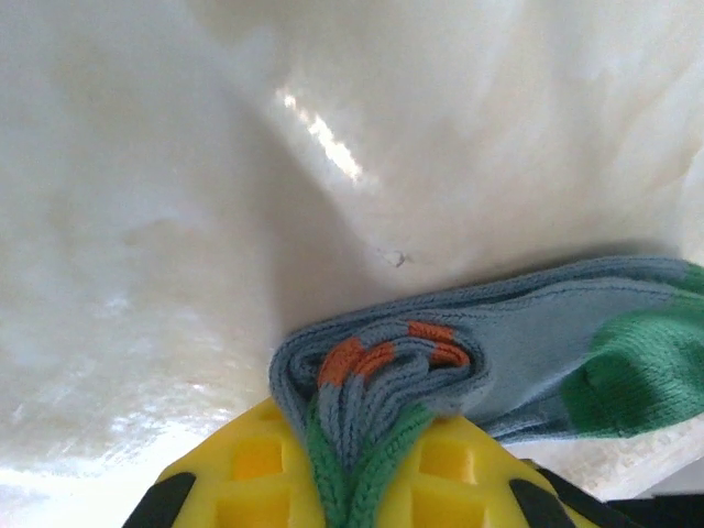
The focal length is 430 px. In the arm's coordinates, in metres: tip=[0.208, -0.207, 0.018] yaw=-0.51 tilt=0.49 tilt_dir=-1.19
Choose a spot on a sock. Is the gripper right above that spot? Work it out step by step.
Sock: pixel (587, 347)
Going straight down, the gripper lands at: (329, 383)
Gap right in the picture ≈ 0.066 m
Gap up in the picture ≈ -0.002 m
Picture right, in the arm's axes = (cos(yaw), sin(yaw)) = (cos(-0.51), sin(-0.51)) = (0.873, -0.488)
Picture up, in the arm's axes = (-sin(yaw), cos(yaw)) = (0.488, 0.873)
Move = gap right × picture right + gap up × picture up = 0.066 × (0.873, -0.488) + (-0.002) × (0.488, 0.873) = (0.057, -0.034) m
Target = tip + move = (0.208, -0.207) + (0.057, -0.034) = (0.265, -0.241) m
Length of the move = √(0.057² + (-0.034)²) = 0.066 m
Lined up (within 0.02 m)? 0.066 ≥ 0.02, so no
